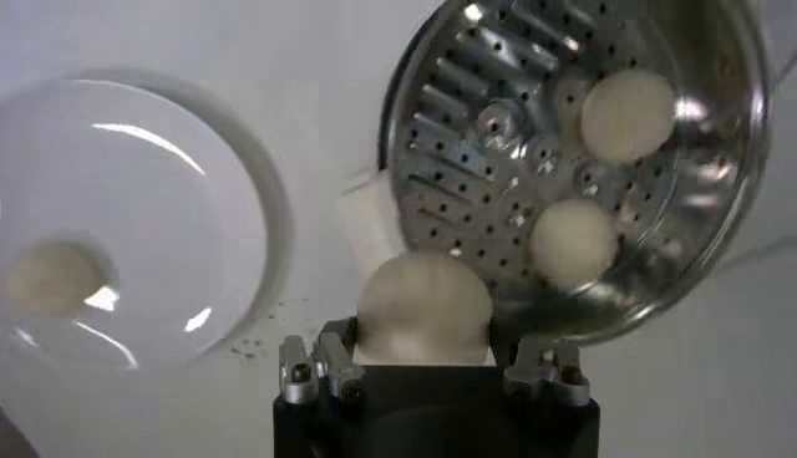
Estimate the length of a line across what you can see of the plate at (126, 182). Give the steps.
True size ≈ 32.3 cm
Edges: (133, 87), (133, 369)
Size in pixels = 369 − 87 = 282 px
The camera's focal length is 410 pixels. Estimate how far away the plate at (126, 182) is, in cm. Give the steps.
Depth = focal length × true size ÷ size in pixels = 410 × 32.3 ÷ 282 = 47.0 cm
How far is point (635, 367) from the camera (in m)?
0.630
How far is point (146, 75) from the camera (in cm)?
42.5
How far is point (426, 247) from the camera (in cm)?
36.9
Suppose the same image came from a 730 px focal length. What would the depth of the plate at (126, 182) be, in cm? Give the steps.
Depth = focal length × true size ÷ size in pixels = 730 × 32.3 ÷ 282 = 83.6 cm
